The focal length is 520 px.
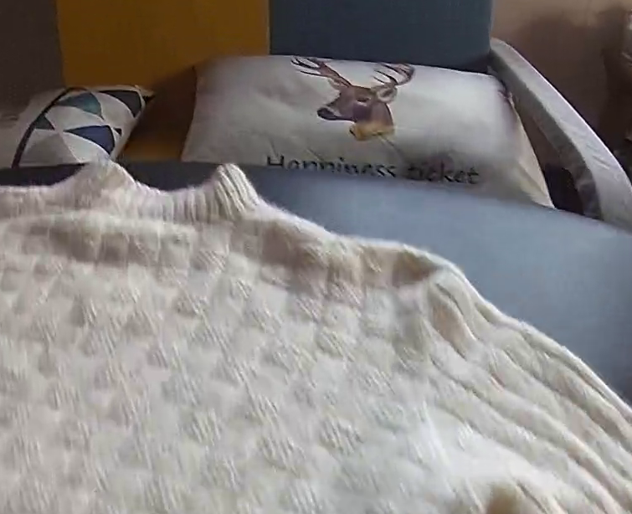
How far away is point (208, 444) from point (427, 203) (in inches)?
10.33

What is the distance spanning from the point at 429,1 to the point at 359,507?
82.5 cm

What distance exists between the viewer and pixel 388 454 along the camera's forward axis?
0.705 feet

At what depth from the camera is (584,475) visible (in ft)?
0.69

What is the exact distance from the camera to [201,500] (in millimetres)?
192

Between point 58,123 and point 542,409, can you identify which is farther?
point 58,123

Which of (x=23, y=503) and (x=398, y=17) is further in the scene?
(x=398, y=17)

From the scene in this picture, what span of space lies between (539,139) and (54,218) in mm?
647

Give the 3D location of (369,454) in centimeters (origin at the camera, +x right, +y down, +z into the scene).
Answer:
(2.5, 8.6, 21.5)

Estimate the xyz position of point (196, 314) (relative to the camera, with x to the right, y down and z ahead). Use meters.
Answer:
(-0.065, 0.031, 0.276)

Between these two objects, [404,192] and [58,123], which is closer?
[404,192]

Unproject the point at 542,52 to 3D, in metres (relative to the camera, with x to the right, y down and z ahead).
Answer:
(0.530, -0.504, 1.062)

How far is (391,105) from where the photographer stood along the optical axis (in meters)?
0.70

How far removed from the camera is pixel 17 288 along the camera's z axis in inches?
11.13

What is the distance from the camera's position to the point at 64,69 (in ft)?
2.73

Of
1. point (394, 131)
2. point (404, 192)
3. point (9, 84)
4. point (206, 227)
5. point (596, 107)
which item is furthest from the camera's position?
point (596, 107)

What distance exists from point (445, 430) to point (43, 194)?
317 millimetres

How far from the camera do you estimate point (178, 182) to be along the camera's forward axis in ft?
1.31

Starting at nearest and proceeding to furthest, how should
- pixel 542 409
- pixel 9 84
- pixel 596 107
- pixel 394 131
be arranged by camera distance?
1. pixel 542 409
2. pixel 394 131
3. pixel 9 84
4. pixel 596 107

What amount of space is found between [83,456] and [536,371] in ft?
0.77

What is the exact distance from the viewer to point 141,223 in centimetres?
32.6

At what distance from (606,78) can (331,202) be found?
41.77 inches

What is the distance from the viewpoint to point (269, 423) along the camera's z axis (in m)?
0.23
